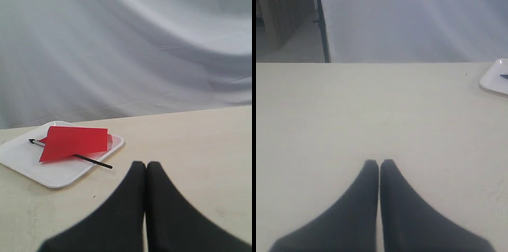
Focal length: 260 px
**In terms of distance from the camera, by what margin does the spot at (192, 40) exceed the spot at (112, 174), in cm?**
64.2

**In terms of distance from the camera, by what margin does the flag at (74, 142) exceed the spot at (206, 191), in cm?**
16.4

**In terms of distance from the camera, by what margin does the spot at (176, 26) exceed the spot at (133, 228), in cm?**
104.9

